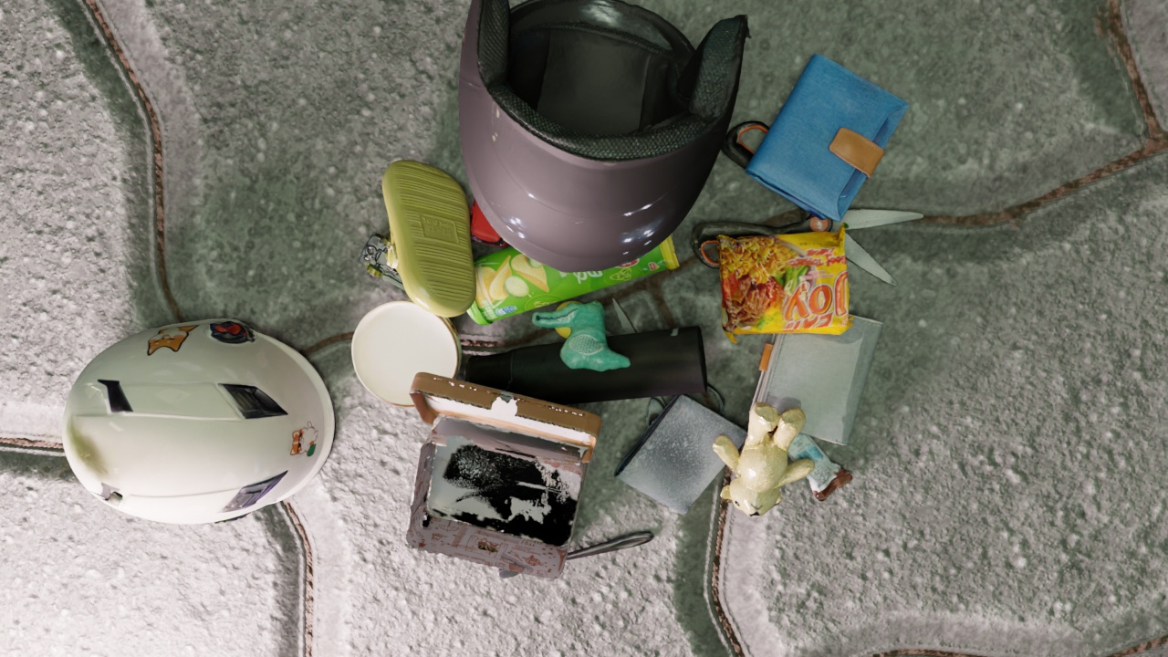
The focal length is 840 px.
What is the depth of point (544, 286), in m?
0.807
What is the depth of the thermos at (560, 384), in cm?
85.0
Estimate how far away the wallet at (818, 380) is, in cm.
85.3
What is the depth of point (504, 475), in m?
0.790
